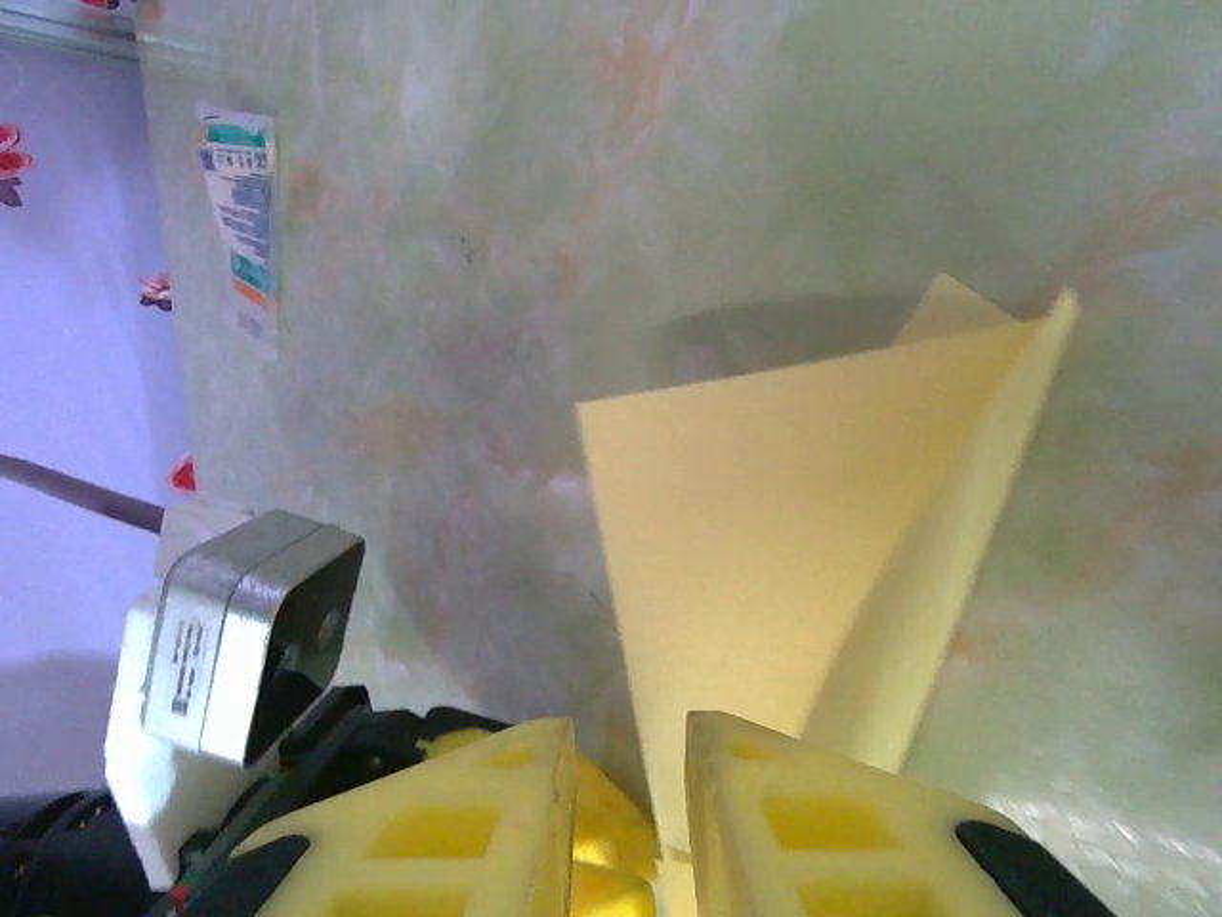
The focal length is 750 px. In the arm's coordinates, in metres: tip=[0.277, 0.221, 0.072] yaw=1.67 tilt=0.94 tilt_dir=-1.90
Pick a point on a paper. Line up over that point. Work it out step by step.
Paper: pixel (799, 482)
Where the gripper would land: (886, 647)
Gap right in the image ≈ -0.016 m
Gap up in the image ≈ 0.028 m
Image right, in the arm's axes = (cos(yaw), sin(yaw)) = (cos(1.67), sin(1.67)) = (-0.099, 0.995)
Image up, in the arm's axes = (-sin(yaw), cos(yaw)) = (-0.995, -0.099)
Move = gap right * image right + gap up * image up = -0.016 * (-0.099, 0.995) + 0.028 * (-0.995, -0.099) = (-0.026, -0.019) m
Target = tip + move = (0.277, 0.221) + (-0.026, -0.019) = (0.251, 0.202) m
Length of the move = sqrt((-0.026)^2 + (-0.019)^2) = 0.032 m
Lined up before moving (within 0.02 m)? 0.032 >= 0.02, so no
